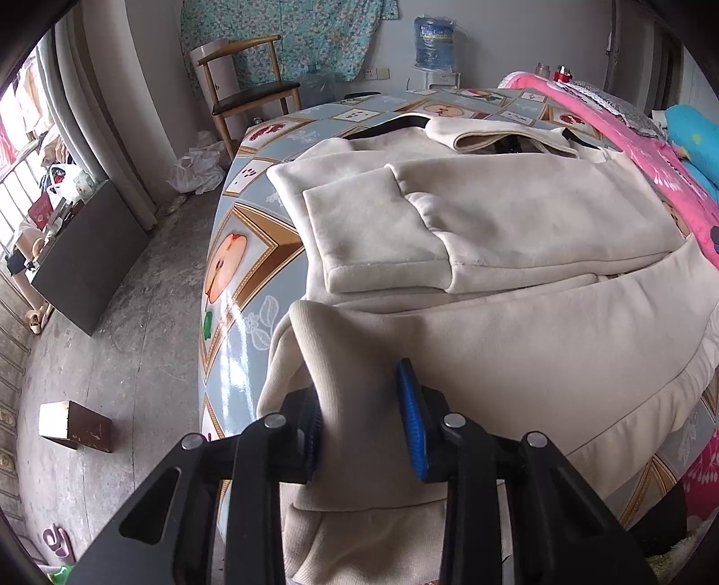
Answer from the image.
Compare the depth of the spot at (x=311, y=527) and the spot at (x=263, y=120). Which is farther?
the spot at (x=263, y=120)
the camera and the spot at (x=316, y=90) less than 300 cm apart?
yes
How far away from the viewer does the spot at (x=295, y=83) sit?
91.8 cm
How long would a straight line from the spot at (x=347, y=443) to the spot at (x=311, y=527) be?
3.5 cm
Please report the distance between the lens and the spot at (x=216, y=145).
118.0 cm
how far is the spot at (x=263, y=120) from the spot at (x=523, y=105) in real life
158.7 cm
